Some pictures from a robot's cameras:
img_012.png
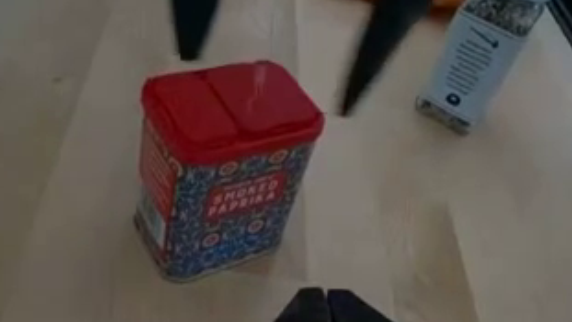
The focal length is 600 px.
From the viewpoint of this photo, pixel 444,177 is 36.1 cm away.
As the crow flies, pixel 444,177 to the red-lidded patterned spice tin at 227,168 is 18.0 cm.
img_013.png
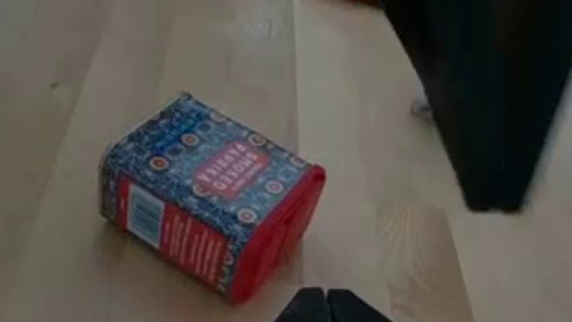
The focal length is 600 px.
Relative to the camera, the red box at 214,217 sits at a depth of 23.9 cm.
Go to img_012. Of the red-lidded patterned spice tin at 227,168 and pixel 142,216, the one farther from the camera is pixel 142,216.
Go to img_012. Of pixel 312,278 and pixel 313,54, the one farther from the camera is pixel 313,54.
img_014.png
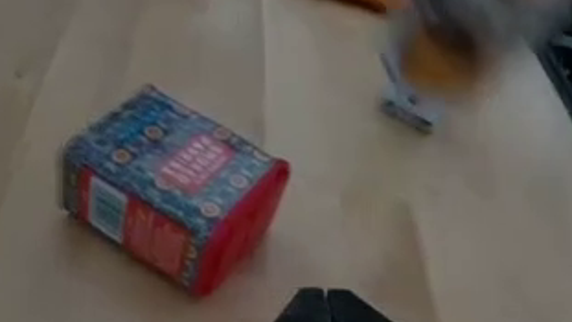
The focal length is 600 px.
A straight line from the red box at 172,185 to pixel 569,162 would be 30.2 cm long.
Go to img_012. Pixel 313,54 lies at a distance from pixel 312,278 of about 19.6 cm.
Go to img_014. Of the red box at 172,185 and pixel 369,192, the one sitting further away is pixel 369,192.
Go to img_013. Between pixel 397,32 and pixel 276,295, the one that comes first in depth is pixel 397,32.
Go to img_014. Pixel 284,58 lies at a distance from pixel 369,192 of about 12.8 cm.
